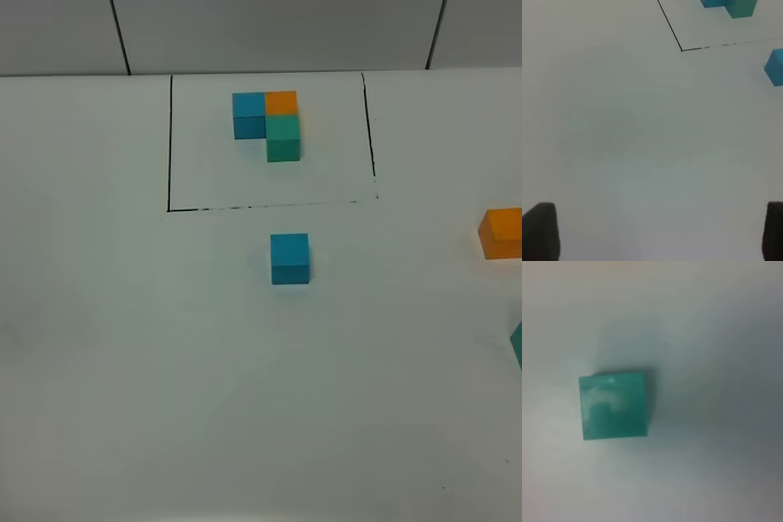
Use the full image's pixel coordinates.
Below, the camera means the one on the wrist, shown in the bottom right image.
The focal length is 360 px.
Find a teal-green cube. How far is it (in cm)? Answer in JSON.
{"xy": [613, 406], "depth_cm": 22.3}
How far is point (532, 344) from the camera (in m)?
0.266
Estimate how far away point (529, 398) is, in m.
0.265
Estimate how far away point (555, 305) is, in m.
0.267
